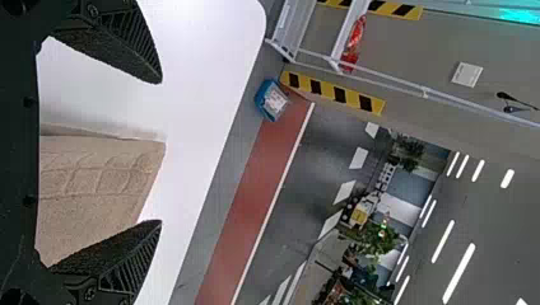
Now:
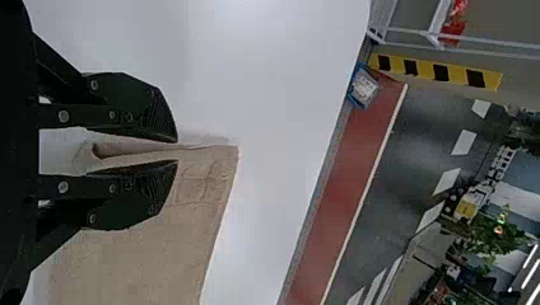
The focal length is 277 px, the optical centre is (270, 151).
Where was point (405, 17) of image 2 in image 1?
[313, 41]
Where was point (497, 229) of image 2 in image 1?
[380, 233]
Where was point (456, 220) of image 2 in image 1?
[351, 226]
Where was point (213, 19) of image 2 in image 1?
out of view
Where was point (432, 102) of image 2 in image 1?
[334, 121]
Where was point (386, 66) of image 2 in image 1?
[295, 84]
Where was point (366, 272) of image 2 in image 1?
[271, 280]
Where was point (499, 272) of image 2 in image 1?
[381, 269]
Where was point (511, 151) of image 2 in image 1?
[392, 167]
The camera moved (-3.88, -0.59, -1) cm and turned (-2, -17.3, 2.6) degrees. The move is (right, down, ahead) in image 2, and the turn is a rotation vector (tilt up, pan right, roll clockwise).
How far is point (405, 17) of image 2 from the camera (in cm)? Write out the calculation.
Same point in image 1: (313, 41)
Lens distortion: small
Corrected for the turn = (313, 41) rotated by (2, 17.3, -2.6) degrees = (401, 14)
Parallax in x = 401 - 405 = -4 px, too small to triangulate
Depth by eye ≈ 182.8 cm
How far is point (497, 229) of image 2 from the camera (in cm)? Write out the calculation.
Same point in image 1: (380, 233)
Lens distortion: small
Corrected for the turn = (380, 233) rotated by (2, 17.3, -2.6) degrees = (496, 229)
Parallax in x = 496 - 497 = -1 px, too small to triangulate
Depth by eye ≈ 707.4 cm
